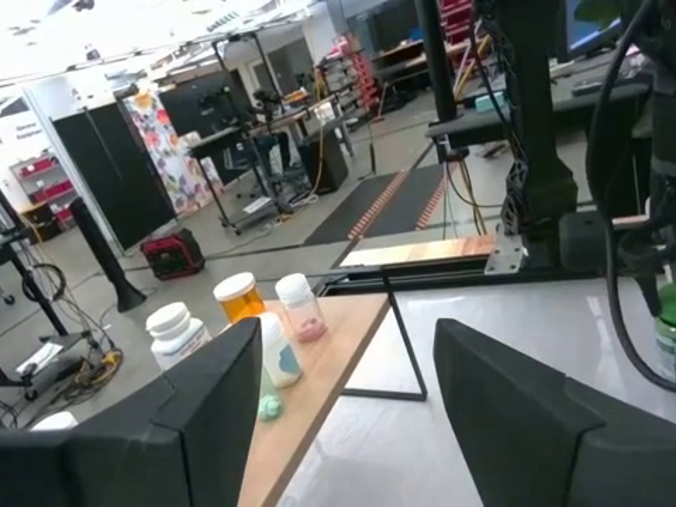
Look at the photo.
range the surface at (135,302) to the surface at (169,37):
294 centimetres.
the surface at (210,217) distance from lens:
504 centimetres.
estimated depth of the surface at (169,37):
472 centimetres.
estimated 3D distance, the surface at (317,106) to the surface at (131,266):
238 centimetres.
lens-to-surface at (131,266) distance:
440 centimetres.
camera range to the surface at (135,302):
352 centimetres.
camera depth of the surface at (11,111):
402 centimetres.
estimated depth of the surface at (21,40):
389 centimetres.
